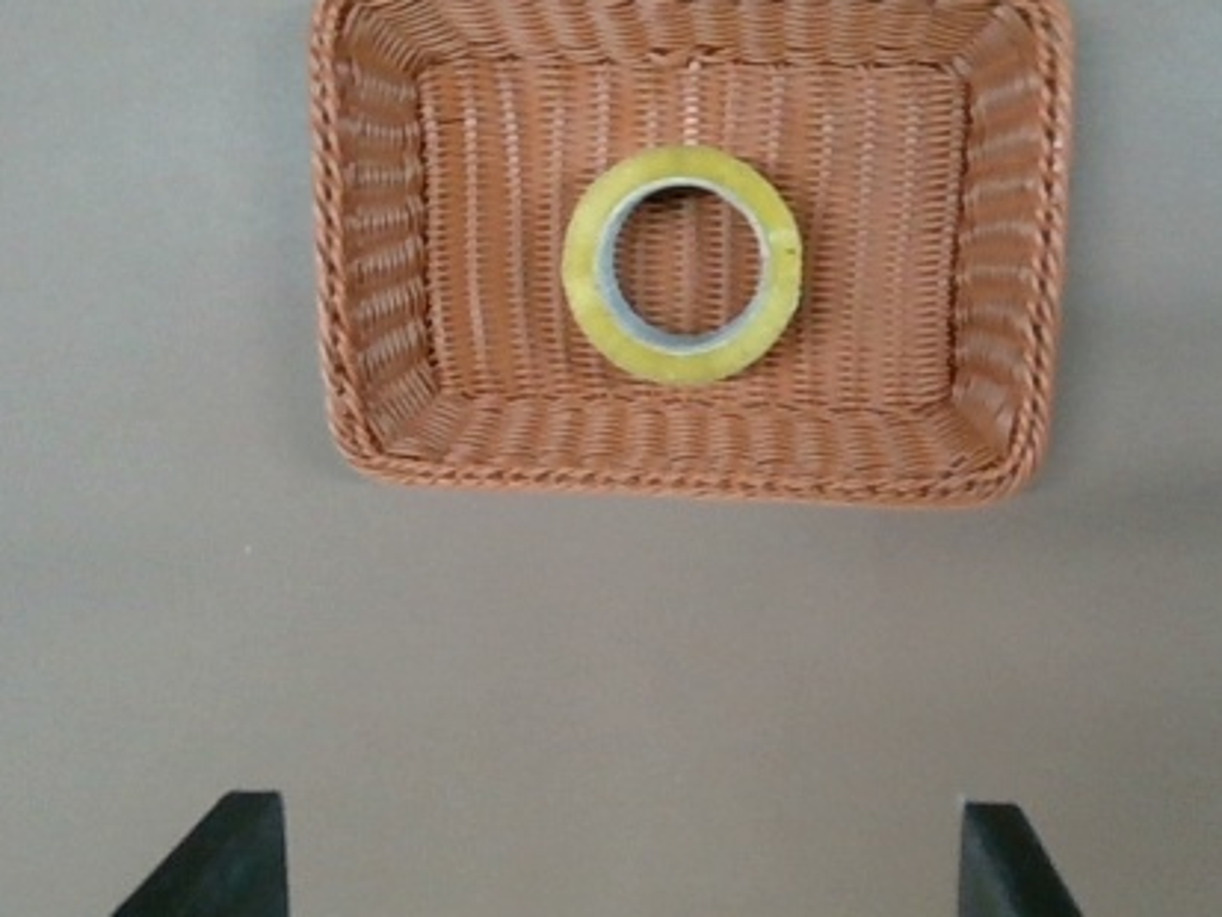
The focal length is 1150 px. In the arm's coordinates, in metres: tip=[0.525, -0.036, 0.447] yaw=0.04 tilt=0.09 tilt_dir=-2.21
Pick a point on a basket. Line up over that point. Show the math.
Basket: at (347, 214)
Where the gripper would land: (727, 420)
Offset right in the image ≈ -0.177 m
Offset up in the image ≈ 0.107 m
Image right, in the arm's axes = (cos(yaw), sin(yaw)) = (cos(0.04), sin(0.04)) = (0.999, 0.040)
Image up, in the arm's axes = (-sin(yaw), cos(yaw)) = (-0.040, 0.999)
Move = offset right * image right + offset up * image up = -0.177 * (0.999, 0.040) + 0.107 * (-0.040, 0.999) = (-0.181, 0.100) m
Goal = tip + move = (0.525, -0.036) + (-0.181, 0.100) = (0.344, 0.064) m
Distance to move = sqrt((-0.181)^2 + 0.100^2) = 0.207 m
Lined up before the move (within 0.02 m)? 0.207 >= 0.02, so no
